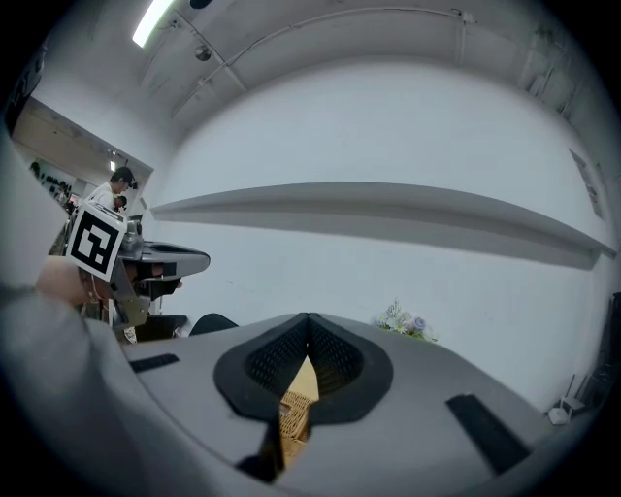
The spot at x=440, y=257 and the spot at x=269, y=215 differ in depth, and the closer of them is the spot at x=440, y=257.
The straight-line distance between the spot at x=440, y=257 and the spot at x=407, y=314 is 331 millimeters.
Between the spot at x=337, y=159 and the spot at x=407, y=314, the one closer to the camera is the spot at x=407, y=314.
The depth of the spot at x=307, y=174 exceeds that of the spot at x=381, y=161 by 96 millimeters.
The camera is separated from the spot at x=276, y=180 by 601 millimeters.
